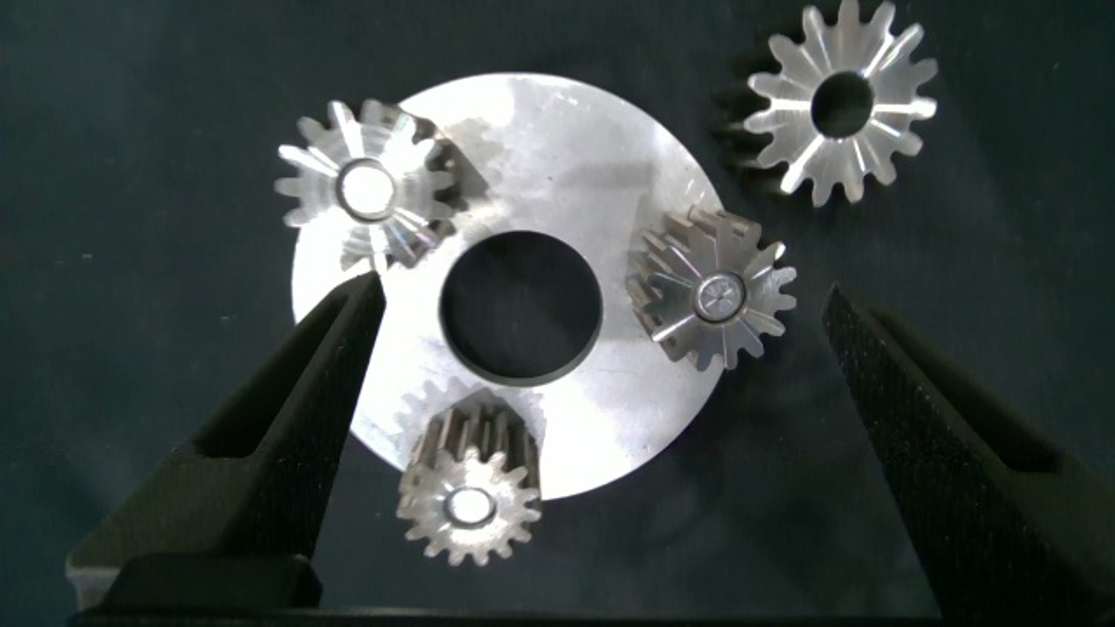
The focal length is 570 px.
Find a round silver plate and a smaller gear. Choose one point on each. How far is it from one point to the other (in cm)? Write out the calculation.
Round silver plate: at (575, 168), depth ≈ 16.4 cm
Smaller gear: at (471, 498), depth ≈ 16.1 cm
Offset across the image ≈ 10.0 cm
Depth offset = 16.4 - 16.1 = 0.3 cm
Distance = √(offset across the image² + depth offset²) = √(10.0² + 0.3²) = 10.0 cm
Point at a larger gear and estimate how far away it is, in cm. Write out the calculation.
Location: (849, 61)
Edges: (770, 103), (936, 103)
Span in the image = 936 - 770 = 166 px
Physical span ≈ 4.3 cm
Distance = focal length × physical span / span in the image = 570 × 4.3 / 166 = 14.8 cm
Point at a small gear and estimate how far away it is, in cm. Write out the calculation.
Location: (370, 190)
Edges: (276, 185), (453, 185)
Span in the image = 453 - 276 = 177 px
Physical span ≈ 4.2 cm
Distance = focal length × physical span / span in the image = 570 × 4.2 / 177 = 13.5 cm
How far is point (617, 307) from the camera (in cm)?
17.7
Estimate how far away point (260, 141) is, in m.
0.163
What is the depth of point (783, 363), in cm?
19.4
